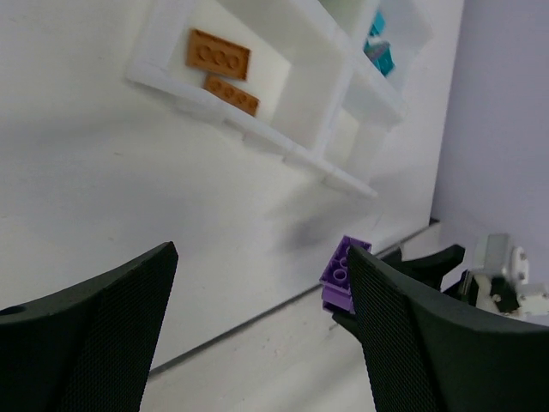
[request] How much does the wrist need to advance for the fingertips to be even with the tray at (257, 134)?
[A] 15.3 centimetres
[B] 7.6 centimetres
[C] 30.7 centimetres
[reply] [A] 15.3 centimetres
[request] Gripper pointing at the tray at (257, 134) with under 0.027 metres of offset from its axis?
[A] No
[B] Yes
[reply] [A] No
